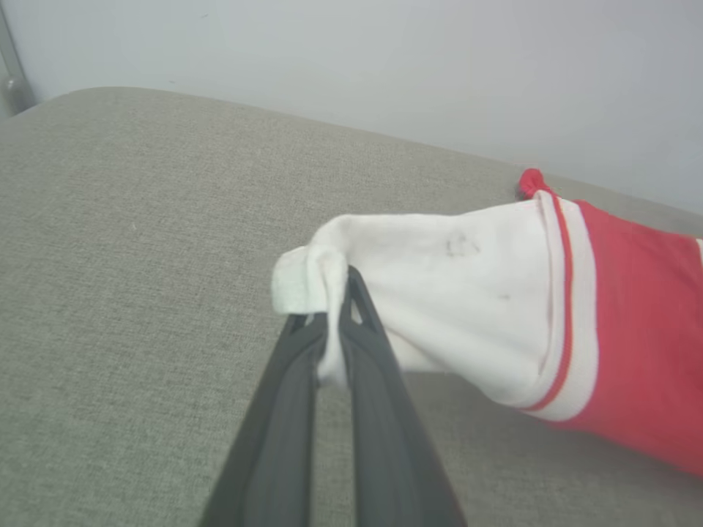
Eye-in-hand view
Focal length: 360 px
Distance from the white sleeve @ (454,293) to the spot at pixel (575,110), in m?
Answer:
0.60 m
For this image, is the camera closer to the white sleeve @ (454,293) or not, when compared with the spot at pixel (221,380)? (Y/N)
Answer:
Y
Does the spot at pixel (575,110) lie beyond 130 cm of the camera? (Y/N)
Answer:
N
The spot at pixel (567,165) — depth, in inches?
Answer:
24 in
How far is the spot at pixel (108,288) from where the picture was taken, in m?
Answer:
0.19 m
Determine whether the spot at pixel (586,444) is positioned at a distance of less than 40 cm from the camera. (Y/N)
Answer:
Y
